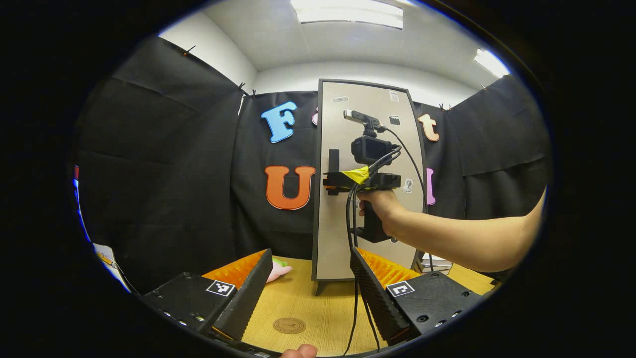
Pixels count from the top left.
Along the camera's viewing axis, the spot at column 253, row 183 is 100 cm out.
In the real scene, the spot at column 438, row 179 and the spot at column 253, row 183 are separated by 131 cm, point to point.
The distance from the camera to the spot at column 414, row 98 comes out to 113 cm.
